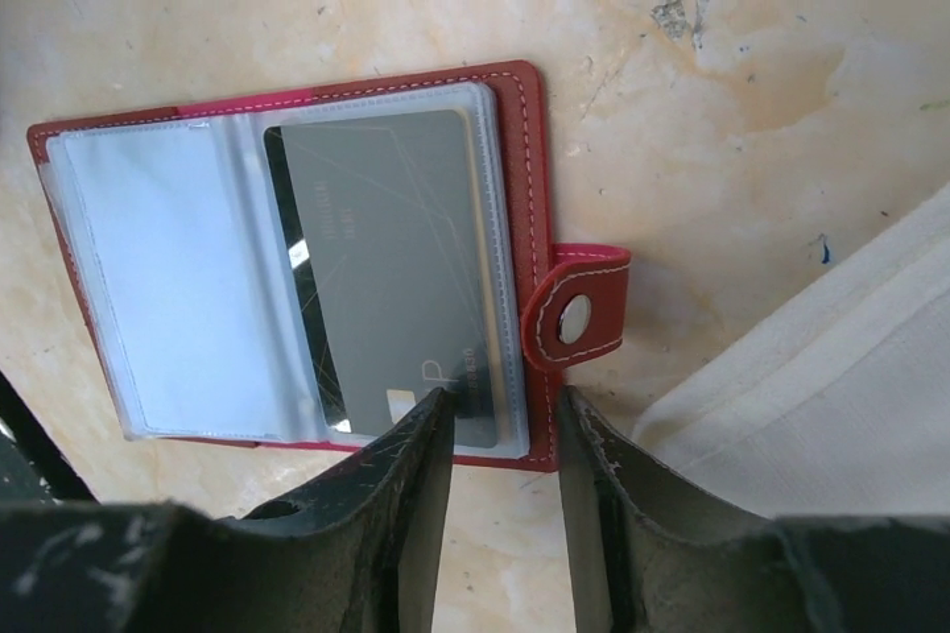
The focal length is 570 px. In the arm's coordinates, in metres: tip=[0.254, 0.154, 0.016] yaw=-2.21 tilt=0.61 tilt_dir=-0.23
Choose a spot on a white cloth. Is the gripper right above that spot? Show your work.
White cloth: pixel (887, 405)
Spot straight below the gripper: (504, 399)
Error right in the image ≈ 0.085 m
Error up in the image ≈ 0.012 m
Image right, in the arm's axes = (cos(yaw), sin(yaw)) = (cos(-2.21), sin(-2.21)) = (-0.597, -0.803)
Image up, in the arm's axes = (-sin(yaw), cos(yaw)) = (0.803, -0.597)
Move = error right × image right + error up × image up = 0.085 × (-0.597, -0.803) + 0.012 × (0.803, -0.597) = (-0.041, -0.075) m
Goal = tip + move = (0.254, 0.154) + (-0.041, -0.075) = (0.213, 0.079) m
Distance to move = √((-0.041)² + (-0.075)²) = 0.085 m
Lined up (within 0.02 m)? 0.085 ≥ 0.02, so no
